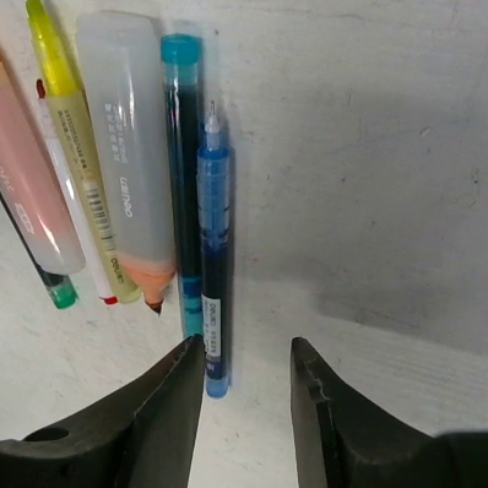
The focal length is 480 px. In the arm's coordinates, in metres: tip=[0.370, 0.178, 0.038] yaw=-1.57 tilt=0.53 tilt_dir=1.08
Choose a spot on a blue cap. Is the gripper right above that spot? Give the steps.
Blue cap: pixel (180, 49)
Going straight down, the gripper lands at: (281, 305)
Error right in the image ≈ -0.025 m
Error up in the image ≈ 0.080 m
Image right, in the arm's axes = (cos(yaw), sin(yaw)) = (cos(-1.57), sin(-1.57)) = (0.001, -1.000)
Image up, in the arm's axes = (-sin(yaw), cos(yaw)) = (1.000, 0.001)
Move = error right · image right + error up · image up = -0.025 · (0.001, -1.000) + 0.080 · (1.000, 0.001) = (0.080, 0.025) m
New position = tip + move = (0.370, 0.178) + (0.080, 0.025) = (0.450, 0.203) m
Length of the move = √(0.080² + 0.025²) = 0.084 m
Lined up (within 0.02 m)? 0.084 ≥ 0.02, so no
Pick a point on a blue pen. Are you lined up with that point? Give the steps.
Blue pen: pixel (212, 153)
Going straight down, the gripper lands at: (281, 305)
Error right in the image ≈ -0.019 m
Error up in the image ≈ 0.053 m
Image right, in the arm's axes = (cos(yaw), sin(yaw)) = (cos(-1.57), sin(-1.57)) = (0.001, -1.000)
Image up, in the arm's axes = (-sin(yaw), cos(yaw)) = (1.000, 0.001)
Move = error right · image right + error up · image up = -0.019 · (0.001, -1.000) + 0.053 · (1.000, 0.001) = (0.053, 0.019) m
New position = tip + move = (0.370, 0.178) + (0.053, 0.019) = (0.423, 0.197) m
Length of the move = √(0.053² + 0.019²) = 0.056 m
Lined up (within 0.02 m)? 0.056 ≥ 0.02, so no
